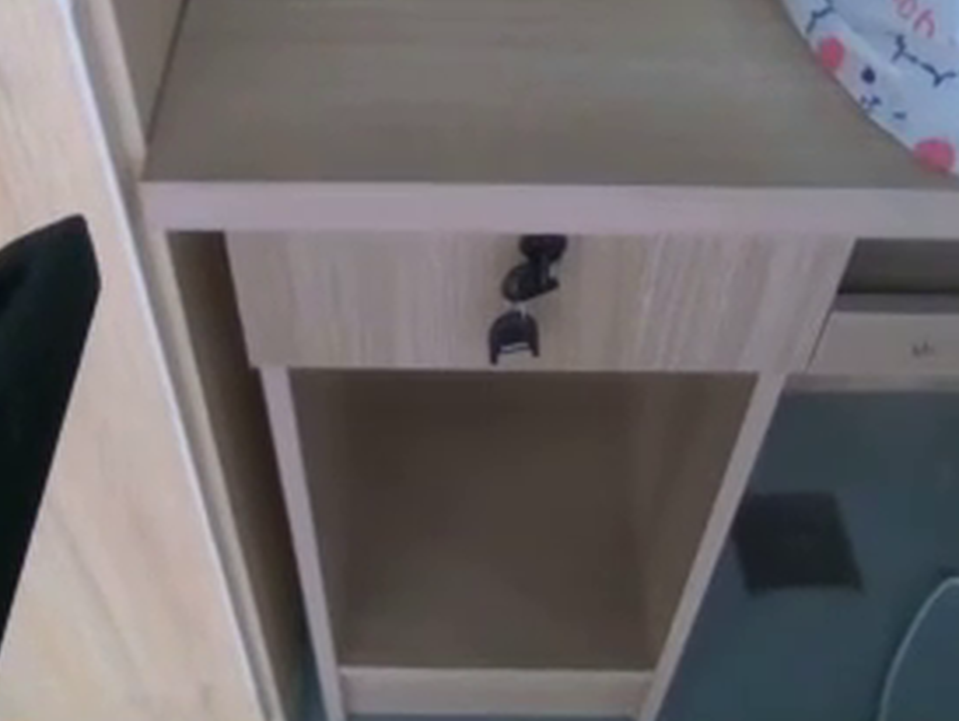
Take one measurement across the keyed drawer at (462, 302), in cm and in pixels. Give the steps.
Real size ≈ 28.0 cm
Edge pixels: (239, 302), (827, 302)
Apparent size = 827 - 239 = 588 px
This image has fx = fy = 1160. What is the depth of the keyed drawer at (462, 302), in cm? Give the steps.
Depth = focal length × real size / apparent size = 1160 × 28.0 / 588 = 55.2 cm
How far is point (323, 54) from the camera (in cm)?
53.4
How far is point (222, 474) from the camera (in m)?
0.677
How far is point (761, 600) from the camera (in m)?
1.103
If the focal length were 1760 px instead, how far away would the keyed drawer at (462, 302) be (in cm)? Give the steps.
Depth = focal length × real size / apparent size = 1760 × 28.0 / 588 = 83.8 cm
